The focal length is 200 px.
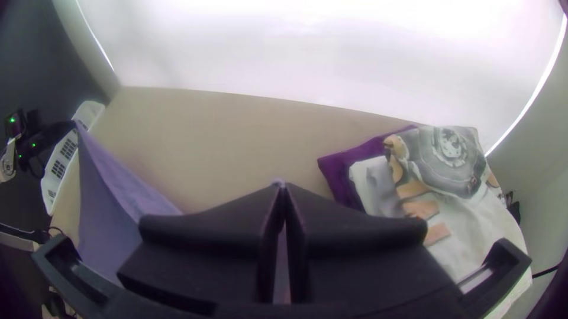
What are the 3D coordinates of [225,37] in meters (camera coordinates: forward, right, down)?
(0.501, -0.165, -0.272)

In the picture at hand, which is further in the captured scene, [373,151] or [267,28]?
[267,28]

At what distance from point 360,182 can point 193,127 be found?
1.275 feet

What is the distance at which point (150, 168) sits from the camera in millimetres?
400

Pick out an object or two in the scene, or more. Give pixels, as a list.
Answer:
- shirt [112, 207]

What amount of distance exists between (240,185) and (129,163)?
0.33 m

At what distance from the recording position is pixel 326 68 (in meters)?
0.49

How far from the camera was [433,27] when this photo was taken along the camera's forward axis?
0.990 feet

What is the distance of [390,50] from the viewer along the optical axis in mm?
393

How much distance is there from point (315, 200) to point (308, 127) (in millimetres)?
350

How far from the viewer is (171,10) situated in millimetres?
450

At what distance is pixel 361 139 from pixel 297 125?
0.14m

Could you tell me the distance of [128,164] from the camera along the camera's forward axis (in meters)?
0.41

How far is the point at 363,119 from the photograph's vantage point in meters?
0.41

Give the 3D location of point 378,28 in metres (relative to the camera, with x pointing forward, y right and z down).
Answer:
(0.363, 0.204, -0.234)

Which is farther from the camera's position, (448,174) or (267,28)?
(267,28)

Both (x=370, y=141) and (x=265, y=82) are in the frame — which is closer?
(x=370, y=141)

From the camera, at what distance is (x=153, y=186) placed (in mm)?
371
